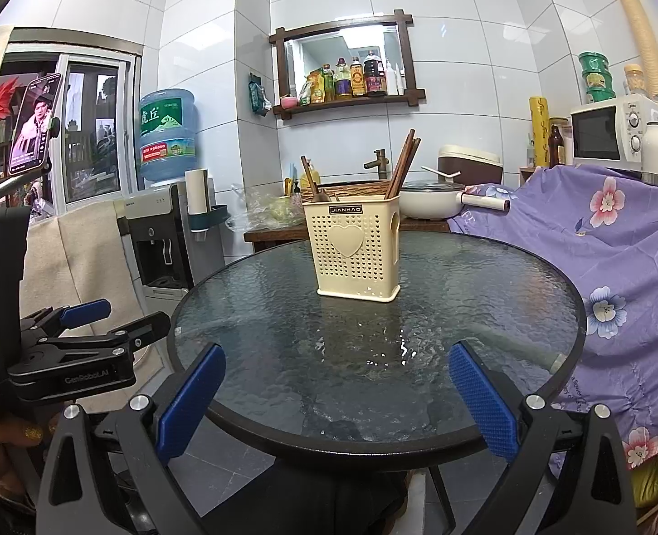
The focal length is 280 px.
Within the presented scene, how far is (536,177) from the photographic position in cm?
91.9

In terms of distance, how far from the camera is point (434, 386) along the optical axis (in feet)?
0.794

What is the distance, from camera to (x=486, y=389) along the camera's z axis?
77mm

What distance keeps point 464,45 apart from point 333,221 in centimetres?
139.7

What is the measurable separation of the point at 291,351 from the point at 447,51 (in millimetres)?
1531

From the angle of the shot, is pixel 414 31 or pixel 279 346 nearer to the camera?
pixel 279 346

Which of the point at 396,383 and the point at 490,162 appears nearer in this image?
the point at 396,383

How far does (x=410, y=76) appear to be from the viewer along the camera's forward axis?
1.094 meters

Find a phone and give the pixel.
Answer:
(35, 123)

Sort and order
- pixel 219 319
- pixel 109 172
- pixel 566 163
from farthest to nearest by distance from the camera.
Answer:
pixel 109 172, pixel 566 163, pixel 219 319

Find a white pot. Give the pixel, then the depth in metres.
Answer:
[431, 201], 0.906 metres

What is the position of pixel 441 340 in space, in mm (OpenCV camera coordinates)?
(136, 89, 312)

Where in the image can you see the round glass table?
(494, 296)

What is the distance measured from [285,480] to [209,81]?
1374 mm

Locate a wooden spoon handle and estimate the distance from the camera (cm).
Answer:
[309, 176], 46.7 cm

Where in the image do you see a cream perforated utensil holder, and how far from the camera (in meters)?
(353,250), 0.416 meters

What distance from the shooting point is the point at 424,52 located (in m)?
1.049

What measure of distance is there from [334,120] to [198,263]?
958 millimetres

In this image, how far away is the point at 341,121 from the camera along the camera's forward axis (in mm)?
1290

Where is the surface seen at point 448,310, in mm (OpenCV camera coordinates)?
(173, 62, 376)

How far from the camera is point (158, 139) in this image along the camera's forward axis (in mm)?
862

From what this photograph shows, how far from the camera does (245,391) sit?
26.5 cm
